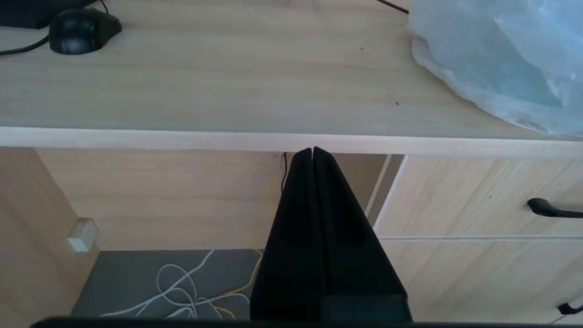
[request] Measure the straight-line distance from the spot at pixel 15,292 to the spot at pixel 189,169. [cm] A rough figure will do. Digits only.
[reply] 57
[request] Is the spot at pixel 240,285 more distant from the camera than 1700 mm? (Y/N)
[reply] N
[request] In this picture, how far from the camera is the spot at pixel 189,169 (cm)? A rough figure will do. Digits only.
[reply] 94
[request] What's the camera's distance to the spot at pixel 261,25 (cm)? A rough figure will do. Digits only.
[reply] 39
